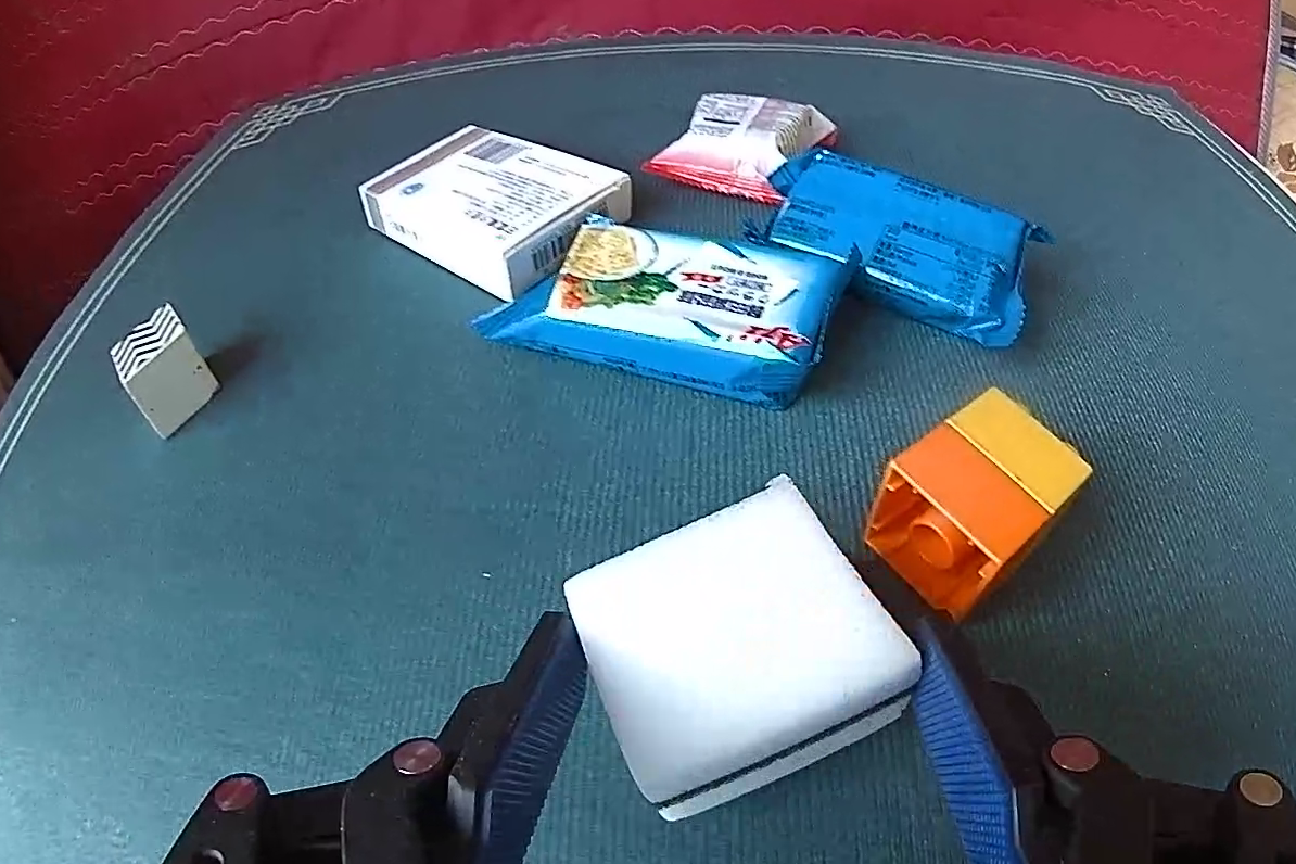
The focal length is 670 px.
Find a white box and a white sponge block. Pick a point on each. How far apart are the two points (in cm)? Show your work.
White box: pixel (495, 207), depth ≈ 21.5 cm
White sponge block: pixel (742, 653), depth ≈ 10.6 cm
Gap in the image plane ≈ 14.9 cm
Depth gap = 21.5 - 10.6 = 10.9 cm
Distance = √(gap in the image plane² + depth gap²) = √(14.9² + 10.9²) = 18.5 cm
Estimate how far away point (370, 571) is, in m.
0.15
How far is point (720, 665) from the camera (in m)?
0.10
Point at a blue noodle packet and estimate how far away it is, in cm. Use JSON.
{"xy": [941, 256], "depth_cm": 19.8}
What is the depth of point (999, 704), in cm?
8.7
